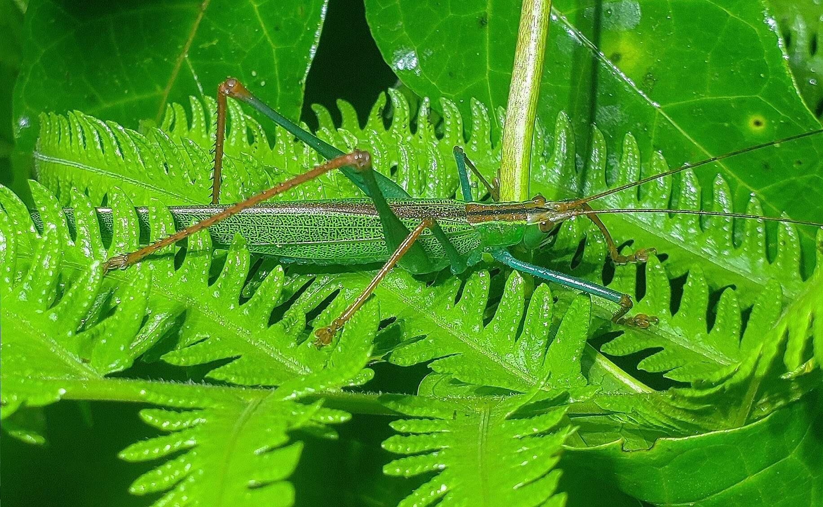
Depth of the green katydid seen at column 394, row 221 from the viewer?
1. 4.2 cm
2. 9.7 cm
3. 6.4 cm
3
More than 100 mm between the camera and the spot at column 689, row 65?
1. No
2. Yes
1
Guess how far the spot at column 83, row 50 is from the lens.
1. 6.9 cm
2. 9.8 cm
1
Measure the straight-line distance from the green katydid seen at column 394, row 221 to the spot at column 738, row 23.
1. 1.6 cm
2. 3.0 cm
2
